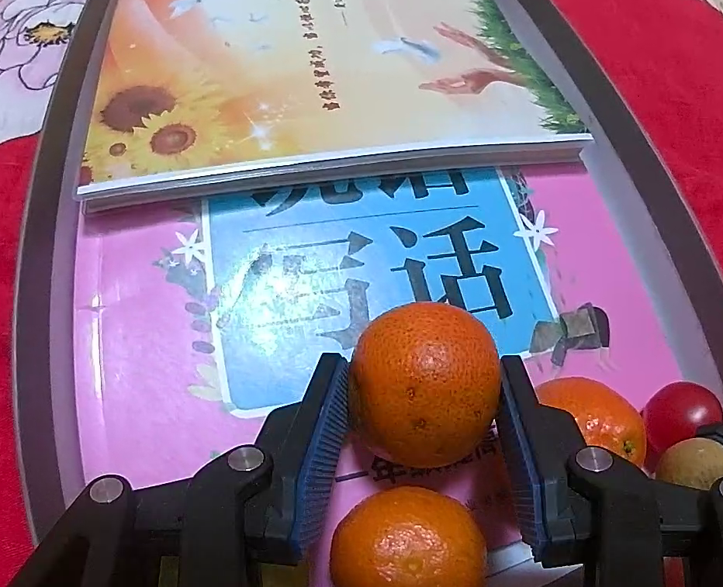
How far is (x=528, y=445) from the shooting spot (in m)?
0.085

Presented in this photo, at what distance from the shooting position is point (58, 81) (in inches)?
5.24

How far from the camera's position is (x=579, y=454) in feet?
0.254

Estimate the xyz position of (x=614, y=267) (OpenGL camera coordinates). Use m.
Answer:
(0.102, 0.009, -0.176)

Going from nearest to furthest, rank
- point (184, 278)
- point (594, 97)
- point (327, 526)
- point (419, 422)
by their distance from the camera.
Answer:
point (419, 422), point (327, 526), point (184, 278), point (594, 97)

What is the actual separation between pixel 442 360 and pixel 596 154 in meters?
0.150

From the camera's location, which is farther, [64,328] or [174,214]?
[174,214]

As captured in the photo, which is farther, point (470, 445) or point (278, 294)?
point (278, 294)

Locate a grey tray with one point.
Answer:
(661,180)

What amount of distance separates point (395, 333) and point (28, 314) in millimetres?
99

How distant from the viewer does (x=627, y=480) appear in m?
0.069

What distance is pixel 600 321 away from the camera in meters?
0.164

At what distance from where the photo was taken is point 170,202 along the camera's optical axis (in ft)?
0.507

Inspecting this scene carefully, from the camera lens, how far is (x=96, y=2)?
0.519 ft

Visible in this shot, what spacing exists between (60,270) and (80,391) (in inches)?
1.48

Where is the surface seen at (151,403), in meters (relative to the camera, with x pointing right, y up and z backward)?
(-0.062, -0.033, -0.129)

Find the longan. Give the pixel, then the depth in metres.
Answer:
[696, 463], 0.100 metres

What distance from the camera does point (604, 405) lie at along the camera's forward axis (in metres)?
0.111

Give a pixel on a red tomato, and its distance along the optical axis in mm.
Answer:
(682, 410), 129 mm

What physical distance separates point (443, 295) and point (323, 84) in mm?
95
